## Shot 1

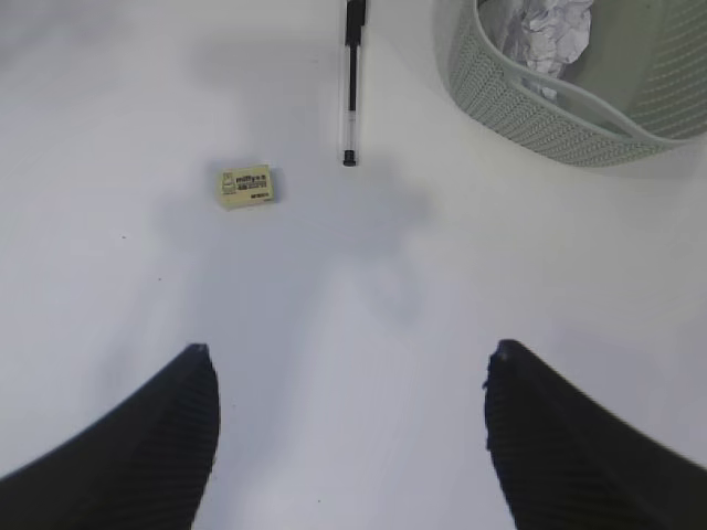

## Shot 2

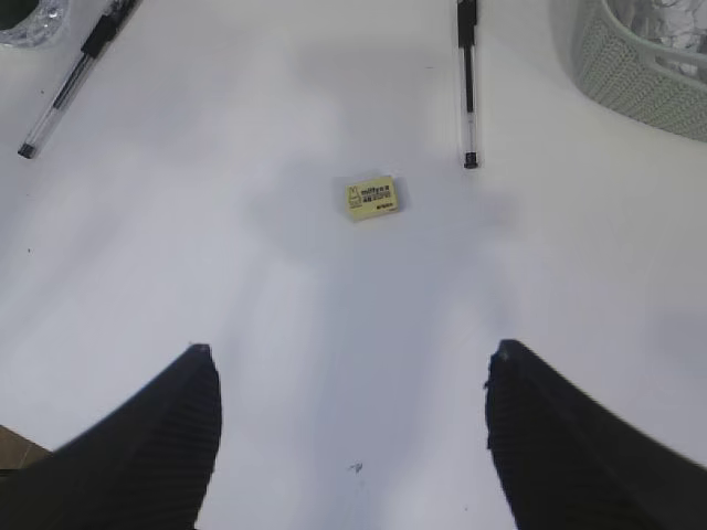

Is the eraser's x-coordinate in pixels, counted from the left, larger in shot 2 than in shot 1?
yes
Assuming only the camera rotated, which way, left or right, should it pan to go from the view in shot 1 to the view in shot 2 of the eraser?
left
